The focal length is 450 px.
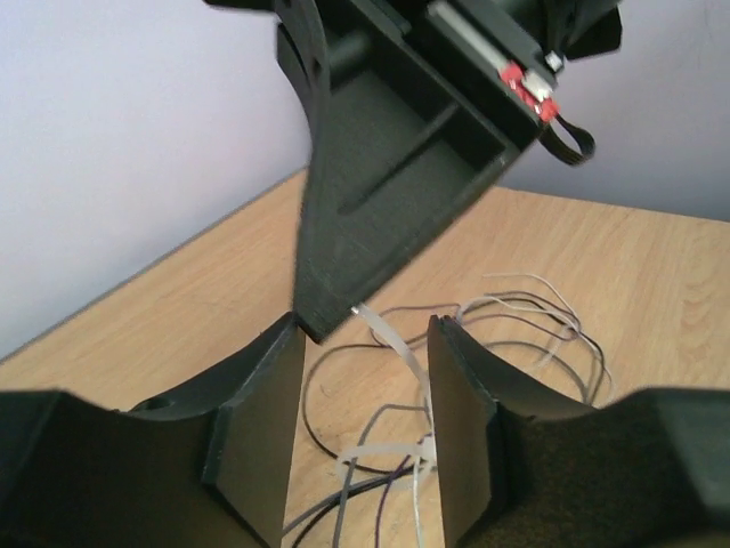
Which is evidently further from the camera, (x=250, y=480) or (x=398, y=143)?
(x=398, y=143)

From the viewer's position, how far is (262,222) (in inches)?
25.12

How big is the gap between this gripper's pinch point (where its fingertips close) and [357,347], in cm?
27.6

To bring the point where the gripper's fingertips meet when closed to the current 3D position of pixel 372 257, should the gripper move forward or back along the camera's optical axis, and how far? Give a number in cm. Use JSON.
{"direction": "back", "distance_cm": 1.9}

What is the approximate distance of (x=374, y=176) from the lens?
0.447 feet

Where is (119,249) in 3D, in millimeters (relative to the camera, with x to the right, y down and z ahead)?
(-321, -34, 577)

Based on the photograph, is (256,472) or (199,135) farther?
(199,135)

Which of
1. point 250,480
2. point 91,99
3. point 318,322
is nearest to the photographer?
point 250,480

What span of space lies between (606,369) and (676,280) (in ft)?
0.509

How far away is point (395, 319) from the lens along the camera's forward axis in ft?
1.465

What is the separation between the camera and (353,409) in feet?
1.199

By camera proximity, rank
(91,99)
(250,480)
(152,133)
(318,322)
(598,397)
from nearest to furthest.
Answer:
(250,480) < (318,322) < (598,397) < (91,99) < (152,133)

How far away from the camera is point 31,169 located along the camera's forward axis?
1.528ft

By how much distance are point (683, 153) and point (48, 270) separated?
2.563ft

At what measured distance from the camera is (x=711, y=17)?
47.2 centimetres

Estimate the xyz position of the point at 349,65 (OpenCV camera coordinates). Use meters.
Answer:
(-0.005, -0.066, 0.139)

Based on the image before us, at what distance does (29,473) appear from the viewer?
34 mm

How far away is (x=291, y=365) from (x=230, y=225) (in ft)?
1.836

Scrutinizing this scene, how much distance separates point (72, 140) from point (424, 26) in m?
0.502

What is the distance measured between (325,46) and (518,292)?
14.76 inches

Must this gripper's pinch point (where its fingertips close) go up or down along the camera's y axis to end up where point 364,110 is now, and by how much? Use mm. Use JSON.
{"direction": "up", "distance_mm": 70}

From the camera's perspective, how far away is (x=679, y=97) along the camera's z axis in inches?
20.61

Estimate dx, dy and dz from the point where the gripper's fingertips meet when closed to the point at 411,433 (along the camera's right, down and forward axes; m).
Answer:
(0.041, 0.103, 0.192)

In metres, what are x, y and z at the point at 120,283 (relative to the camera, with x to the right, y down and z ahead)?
(-0.327, 0.011, 0.591)

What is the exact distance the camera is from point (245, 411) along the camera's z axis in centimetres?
7.7

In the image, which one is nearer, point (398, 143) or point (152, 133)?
point (398, 143)

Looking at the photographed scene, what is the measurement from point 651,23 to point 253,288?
542 millimetres
